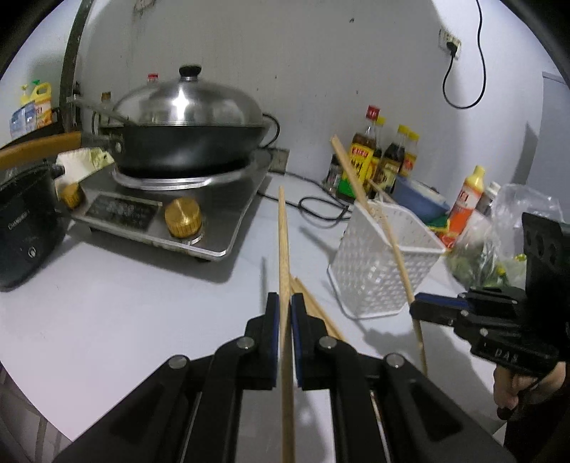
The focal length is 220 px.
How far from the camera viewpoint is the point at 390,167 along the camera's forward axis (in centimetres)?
52.4

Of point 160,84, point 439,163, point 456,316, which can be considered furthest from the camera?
point 439,163

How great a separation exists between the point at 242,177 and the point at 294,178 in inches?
12.62

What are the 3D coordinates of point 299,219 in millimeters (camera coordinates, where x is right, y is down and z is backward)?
(35, -47, -432)

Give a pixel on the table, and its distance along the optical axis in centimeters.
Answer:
[142,306], 20.7 centimeters

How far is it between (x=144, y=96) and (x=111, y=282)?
26.1 centimetres

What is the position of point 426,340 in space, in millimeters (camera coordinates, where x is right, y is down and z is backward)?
(201, 136, -233)

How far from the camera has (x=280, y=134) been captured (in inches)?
22.71

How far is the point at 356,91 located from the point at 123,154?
1.923ft

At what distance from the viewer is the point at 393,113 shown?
1.641ft

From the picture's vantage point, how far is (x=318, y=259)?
33.9 cm

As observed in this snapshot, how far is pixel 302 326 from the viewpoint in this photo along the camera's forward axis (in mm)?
91

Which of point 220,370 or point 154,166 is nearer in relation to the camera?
point 220,370

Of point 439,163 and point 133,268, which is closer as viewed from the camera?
point 133,268

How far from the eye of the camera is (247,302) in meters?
0.248

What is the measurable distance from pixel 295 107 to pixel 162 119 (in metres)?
0.425

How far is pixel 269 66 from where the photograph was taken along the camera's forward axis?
45.6cm

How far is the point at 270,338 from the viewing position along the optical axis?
0.085 m
